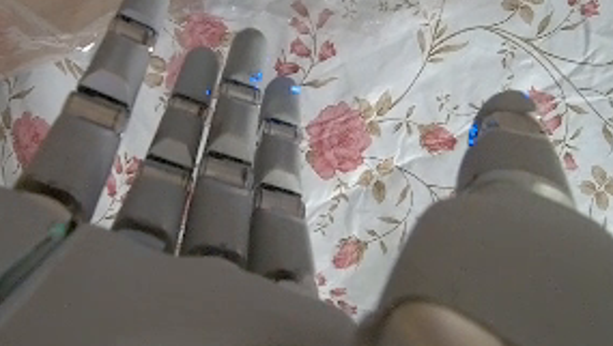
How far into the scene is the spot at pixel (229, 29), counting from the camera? 56.9 cm
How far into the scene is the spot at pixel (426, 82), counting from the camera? 59.0 cm
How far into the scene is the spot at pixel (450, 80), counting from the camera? 59.1 cm
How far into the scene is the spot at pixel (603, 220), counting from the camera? 62.2 cm
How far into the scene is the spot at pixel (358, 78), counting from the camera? 58.2 cm
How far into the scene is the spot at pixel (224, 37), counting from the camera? 57.0 cm
